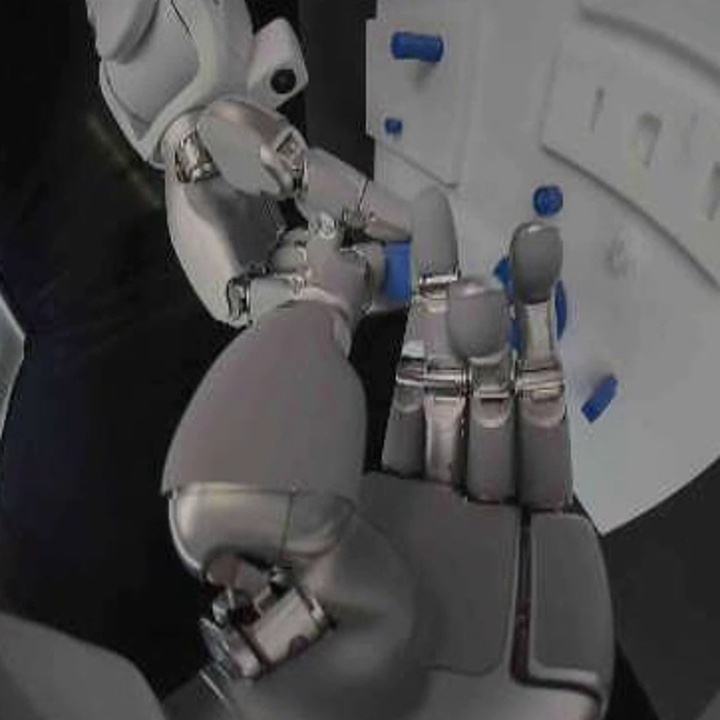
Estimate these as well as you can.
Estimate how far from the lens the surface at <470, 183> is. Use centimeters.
Around 17.5 centimeters.
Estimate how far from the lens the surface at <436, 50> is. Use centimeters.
Around 12.7 centimeters.
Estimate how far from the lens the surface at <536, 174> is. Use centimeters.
Around 12.3 centimeters.
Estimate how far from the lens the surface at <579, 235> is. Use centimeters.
Around 11.2 centimeters.
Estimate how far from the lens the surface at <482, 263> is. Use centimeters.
Around 19.4 centimeters.
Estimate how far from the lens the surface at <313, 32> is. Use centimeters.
Around 31.3 centimeters.
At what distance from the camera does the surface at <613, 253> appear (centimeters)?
Around 9.5 centimeters.
